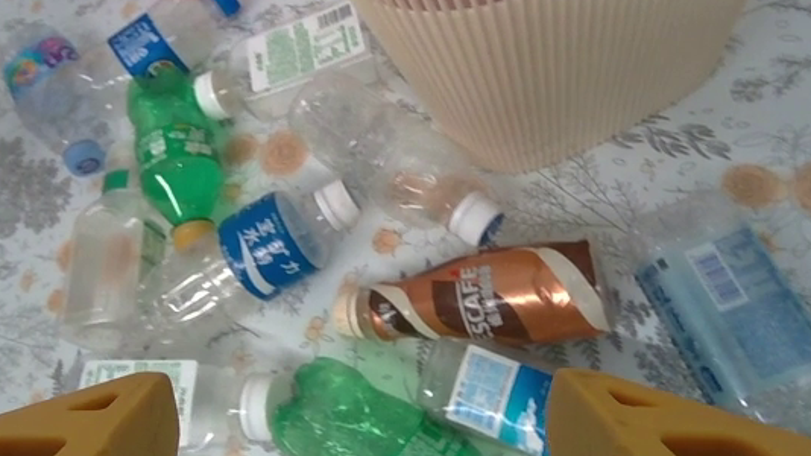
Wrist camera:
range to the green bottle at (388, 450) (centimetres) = 31.2
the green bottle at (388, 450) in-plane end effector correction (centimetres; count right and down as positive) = [1.5, 19.2]
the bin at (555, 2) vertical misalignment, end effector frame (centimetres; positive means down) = -3.3
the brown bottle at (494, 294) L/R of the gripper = right
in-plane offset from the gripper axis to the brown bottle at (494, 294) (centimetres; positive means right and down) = [7.3, 12.5]
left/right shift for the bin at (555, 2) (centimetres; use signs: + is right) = 7.5
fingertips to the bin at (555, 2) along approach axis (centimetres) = 16.9
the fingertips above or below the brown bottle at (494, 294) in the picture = below
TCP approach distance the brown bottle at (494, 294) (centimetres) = 19.5
